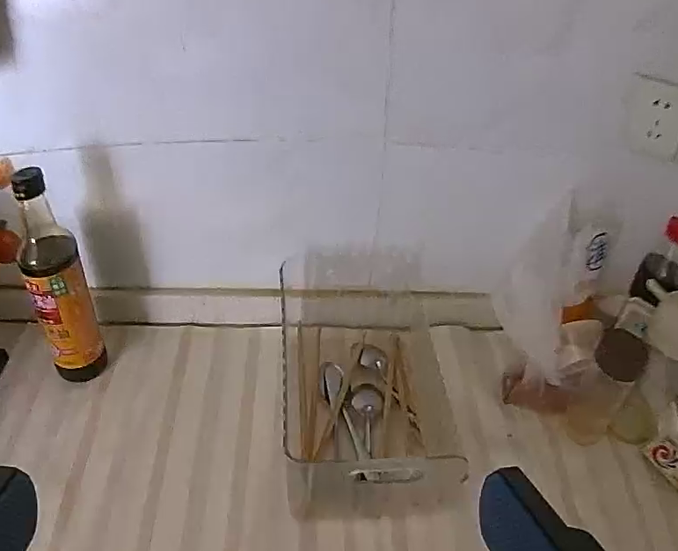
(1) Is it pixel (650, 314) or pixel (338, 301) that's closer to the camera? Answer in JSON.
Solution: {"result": "pixel (650, 314)"}
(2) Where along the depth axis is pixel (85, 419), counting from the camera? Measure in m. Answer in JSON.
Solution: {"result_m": 0.495}
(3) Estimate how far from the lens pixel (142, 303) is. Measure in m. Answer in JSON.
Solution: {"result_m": 0.602}
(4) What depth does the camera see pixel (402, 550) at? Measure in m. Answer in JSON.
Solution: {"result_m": 0.420}
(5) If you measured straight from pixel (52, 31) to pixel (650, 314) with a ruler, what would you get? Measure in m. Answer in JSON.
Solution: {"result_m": 0.639}
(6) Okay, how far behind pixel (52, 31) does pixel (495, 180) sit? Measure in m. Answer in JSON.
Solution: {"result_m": 0.133}
